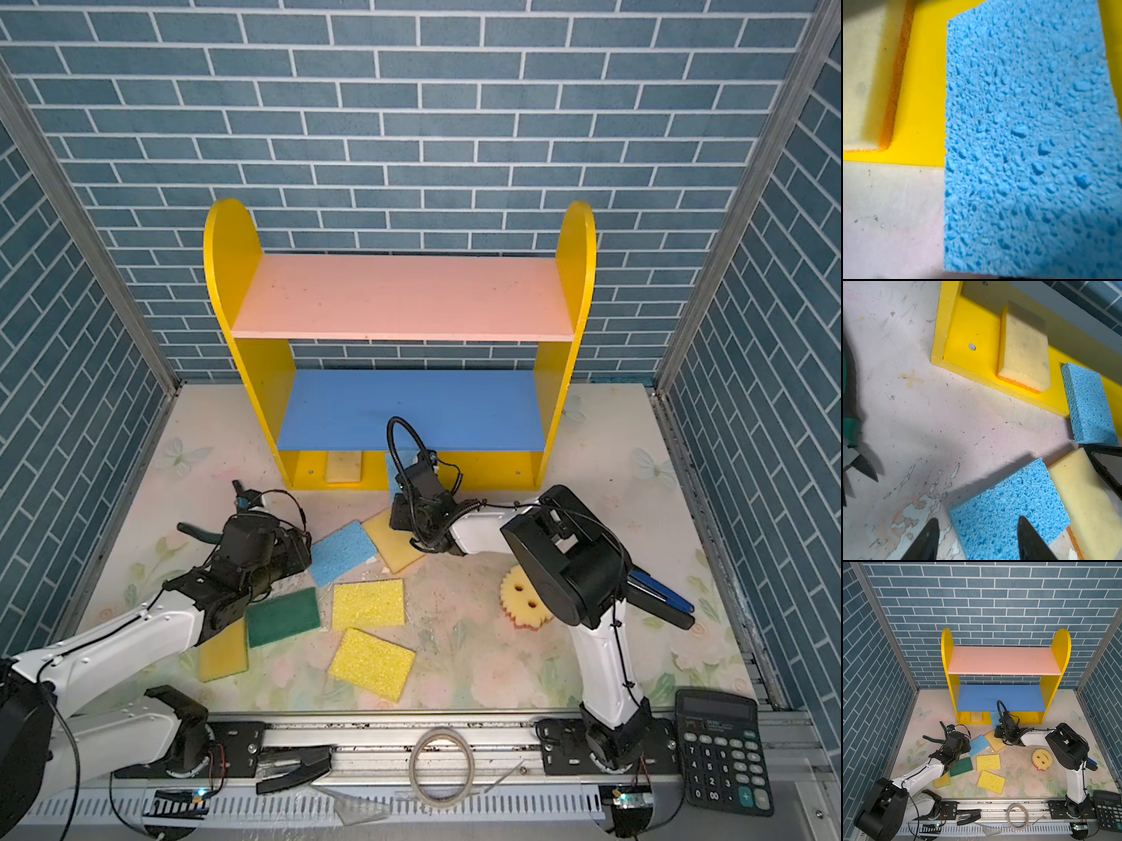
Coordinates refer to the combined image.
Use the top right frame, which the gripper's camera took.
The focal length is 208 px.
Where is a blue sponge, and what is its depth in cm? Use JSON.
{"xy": [1033, 137], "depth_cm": 7.8}
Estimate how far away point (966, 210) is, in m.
0.081
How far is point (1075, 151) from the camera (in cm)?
7.1
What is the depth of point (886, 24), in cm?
12.9
